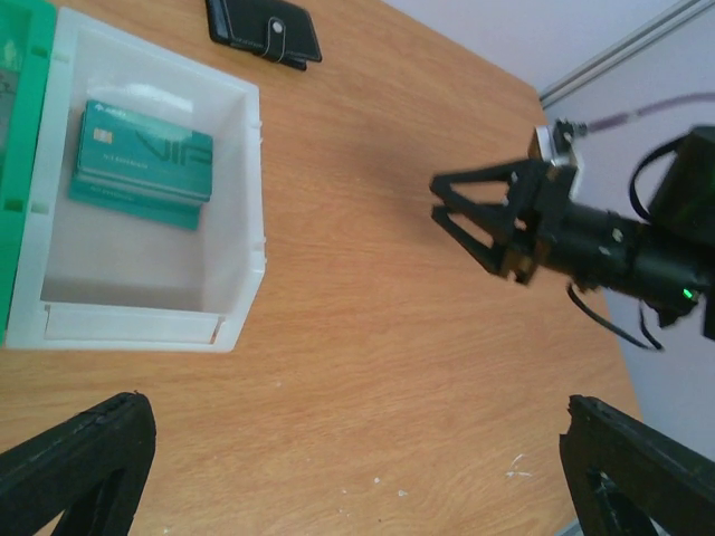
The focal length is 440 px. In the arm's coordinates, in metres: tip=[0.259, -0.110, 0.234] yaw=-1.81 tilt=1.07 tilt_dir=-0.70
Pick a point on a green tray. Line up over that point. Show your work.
Green tray: pixel (22, 166)
Spot straight below the gripper: (119, 451)
Offset right in the image ≈ -0.086 m
Offset up in the image ≈ 0.116 m
Image right, in the arm's axes = (cos(yaw), sin(yaw)) = (cos(-1.81), sin(-1.81)) = (-0.237, -0.972)
Image up, in the arm's axes = (-sin(yaw), cos(yaw)) = (0.972, -0.237)
Move = offset right * image right + offset up * image up = -0.086 * (-0.237, -0.972) + 0.116 * (0.972, -0.237) = (0.133, 0.056) m
New position = tip + move = (0.259, -0.110) + (0.133, 0.056) = (0.392, -0.054) m
Distance to move = sqrt(0.133^2 + 0.056^2) = 0.144 m
Lined up before moving (within 0.02 m)? 0.144 >= 0.02, so no
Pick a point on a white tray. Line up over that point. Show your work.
White tray: pixel (240, 212)
Spot straight below the gripper: (119, 451)
Offset right in the image ≈ 0.026 m
Offset up in the image ≈ 0.141 m
Image right, in the arm's axes = (cos(yaw), sin(yaw)) = (cos(-1.81), sin(-1.81)) = (-0.237, -0.972)
Image up, in the arm's axes = (-sin(yaw), cos(yaw)) = (0.972, -0.237)
Move = offset right * image right + offset up * image up = 0.026 * (-0.237, -0.972) + 0.141 * (0.972, -0.237) = (0.131, -0.059) m
New position = tip + move = (0.259, -0.110) + (0.131, -0.059) = (0.390, -0.169) m
Distance to move = sqrt(0.131^2 + (-0.059)^2) = 0.144 m
Lined up before moving (within 0.02 m)? 0.144 >= 0.02, so no
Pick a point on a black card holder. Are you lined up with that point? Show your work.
Black card holder: pixel (265, 30)
Spot straight below the gripper: (119, 451)
Offset right in the image ≈ 0.038 m
Offset up in the image ≈ 0.373 m
Image right, in the arm's axes = (cos(yaw), sin(yaw)) = (cos(-1.81), sin(-1.81)) = (-0.237, -0.972)
Image up, in the arm's axes = (-sin(yaw), cos(yaw)) = (0.972, -0.237)
Move = offset right * image right + offset up * image up = 0.038 * (-0.237, -0.972) + 0.373 * (0.972, -0.237) = (0.354, -0.125) m
New position = tip + move = (0.259, -0.110) + (0.354, -0.125) = (0.613, -0.235) m
Distance to move = sqrt(0.354^2 + (-0.125)^2) = 0.375 m
Lined up (within 0.02 m)? 0.375 >= 0.02, so no
